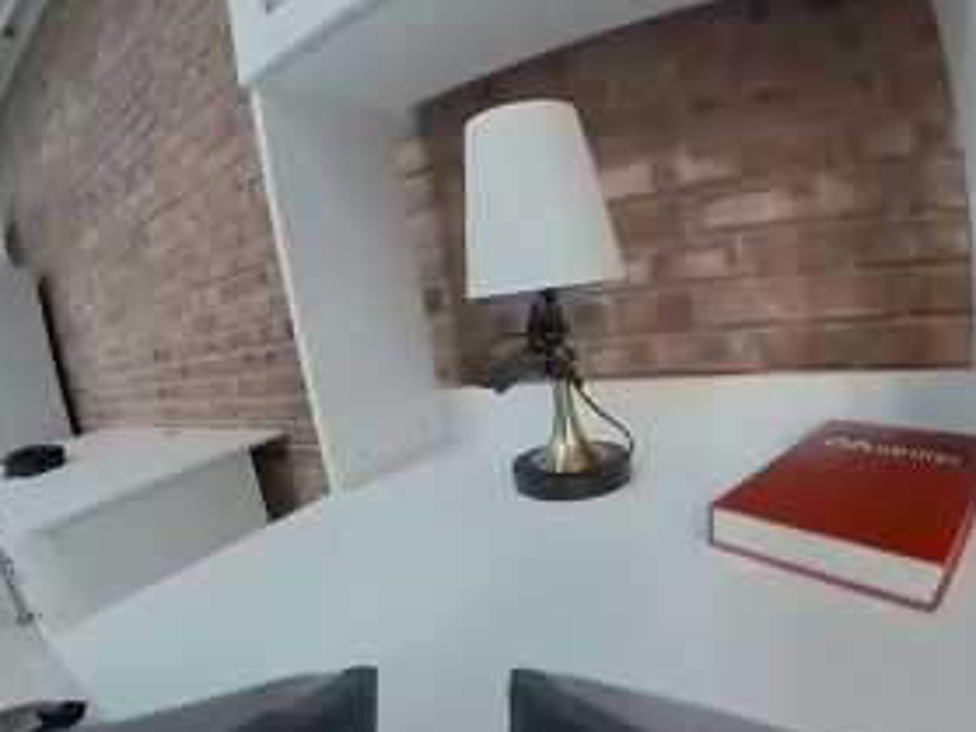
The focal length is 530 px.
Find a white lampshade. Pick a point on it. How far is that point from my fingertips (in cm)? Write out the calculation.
Where the fingertips would meet: pixel (402, 659), depth: about 10.7 cm
White lampshade: pixel (540, 225), depth: about 44.9 cm
Forward = object depth - fingertip depth = 44.9 - 10.7 = 34.2 cm
Right of the fingertips: about 10.0 cm
Down from the fingertips: about -21.7 cm
Distance = sqrt(forward^2 + right^2 + down^2) = sqrt(34.2^2 + 10.0^2 + (-21.7)^2) = 41.7 cm
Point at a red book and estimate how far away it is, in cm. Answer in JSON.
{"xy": [872, 506], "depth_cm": 31.6}
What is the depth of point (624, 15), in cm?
50.2
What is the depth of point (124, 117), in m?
1.371
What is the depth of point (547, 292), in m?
0.515
